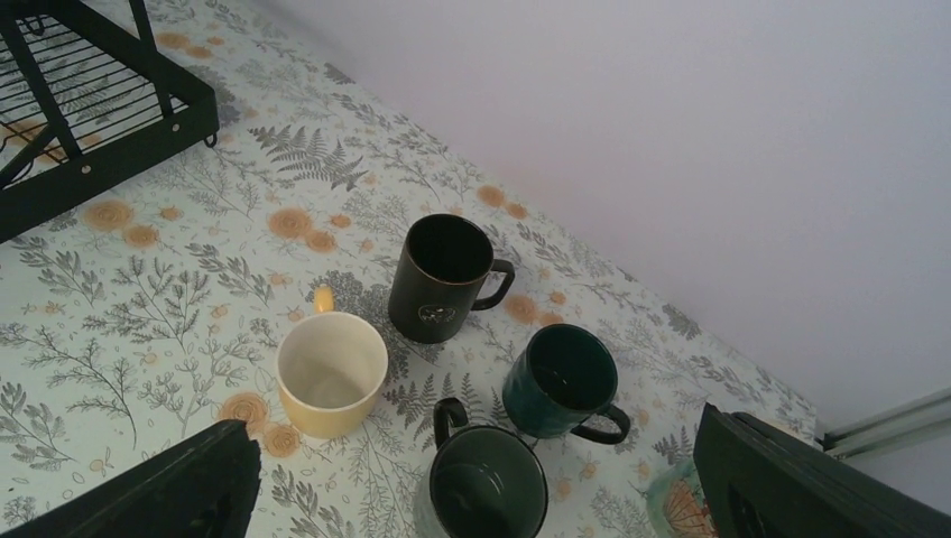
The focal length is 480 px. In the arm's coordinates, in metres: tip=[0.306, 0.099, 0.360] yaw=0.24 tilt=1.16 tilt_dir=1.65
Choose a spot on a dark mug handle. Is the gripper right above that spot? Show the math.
Dark mug handle: pixel (504, 266)
Spot straight below the gripper: below the image
Error right in the image ≈ 0.099 m
Error up in the image ≈ 0.271 m
Image right, in the arm's axes = (cos(yaw), sin(yaw)) = (cos(0.24), sin(0.24)) = (0.971, 0.238)
Image up, in the arm's axes = (-sin(yaw), cos(yaw)) = (-0.238, 0.971)
Move = error right · image right + error up · image up = 0.099 · (0.971, 0.238) + 0.271 · (-0.238, 0.971) = (0.032, 0.287) m
Goal = tip + move = (0.306, 0.099) + (0.032, 0.287) = (0.338, 0.386) m
Length of the move = √(0.032² + 0.287²) = 0.289 m
Lined up (within 0.02 m)? 0.289 ≥ 0.02, so no
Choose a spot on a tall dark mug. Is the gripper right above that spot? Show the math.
Tall dark mug: pixel (483, 488)
Spot straight below the gripper: below the image
Error right in the image ≈ 0.110 m
Error up in the image ≈ 0.091 m
Image right, in the arm's axes = (cos(yaw), sin(yaw)) = (cos(0.24), sin(0.24)) = (0.971, 0.238)
Image up, in the arm's axes = (-sin(yaw), cos(yaw)) = (-0.238, 0.971)
Move = error right · image right + error up · image up = 0.110 · (0.971, 0.238) + 0.091 · (-0.238, 0.971) = (0.085, 0.115) m
Goal = tip + move = (0.306, 0.099) + (0.085, 0.115) = (0.391, 0.214) m
Length of the move = √(0.085² + 0.115²) = 0.143 m
Lined up (within 0.02 m)? 0.143 ≥ 0.02, so no
